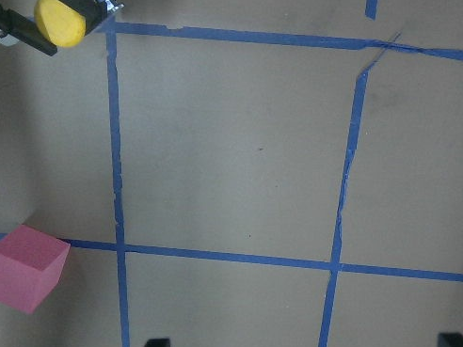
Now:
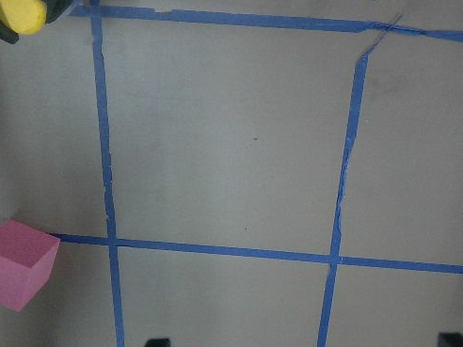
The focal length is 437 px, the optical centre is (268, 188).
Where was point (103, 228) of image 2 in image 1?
[111, 235]
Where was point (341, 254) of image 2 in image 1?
[341, 261]
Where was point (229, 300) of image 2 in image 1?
[232, 305]
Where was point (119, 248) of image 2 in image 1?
[126, 254]
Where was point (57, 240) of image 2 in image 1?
[68, 245]
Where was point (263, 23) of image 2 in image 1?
[269, 41]
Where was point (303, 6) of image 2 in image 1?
[307, 24]
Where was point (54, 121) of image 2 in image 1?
[68, 131]
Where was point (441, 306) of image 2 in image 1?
[439, 313]
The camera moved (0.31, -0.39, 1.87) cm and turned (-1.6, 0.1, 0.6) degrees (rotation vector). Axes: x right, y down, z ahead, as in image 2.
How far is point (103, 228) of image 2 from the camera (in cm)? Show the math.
In image 1: (111, 235)
Lens distortion: small
Without the rotation = (111, 235) rotated by (1.6, -0.1, -0.6) degrees = (111, 224)
Shift in x = 111 - 103 = 8 px, too small to triangulate
Depth: about 47.5 cm
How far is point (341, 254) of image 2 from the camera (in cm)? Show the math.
In image 1: (341, 261)
Lens distortion: small
Without the rotation = (341, 261) rotated by (1.6, -0.1, -0.6) degrees = (341, 248)
Shift in y = 248 - 254 = -6 px, too small to triangulate
Depth: about 46.9 cm
